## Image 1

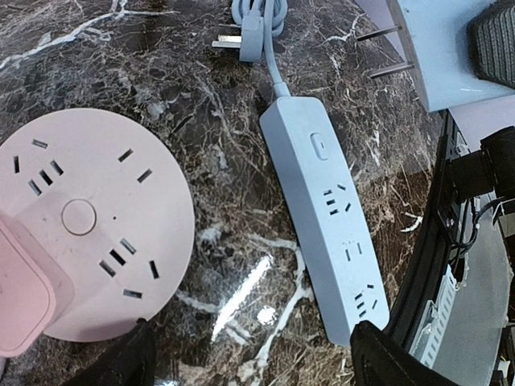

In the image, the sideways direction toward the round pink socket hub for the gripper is left.
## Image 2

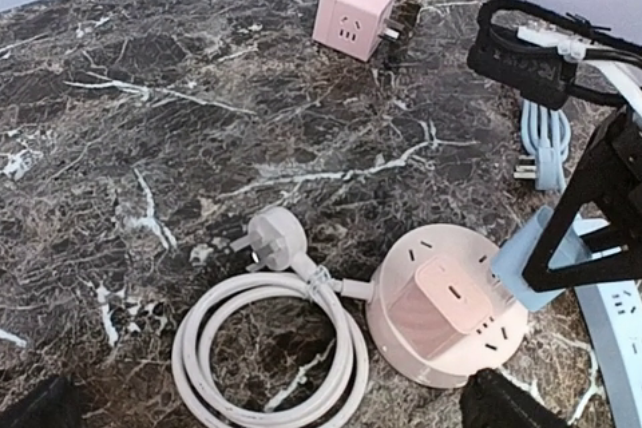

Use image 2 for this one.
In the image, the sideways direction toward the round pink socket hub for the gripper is right.
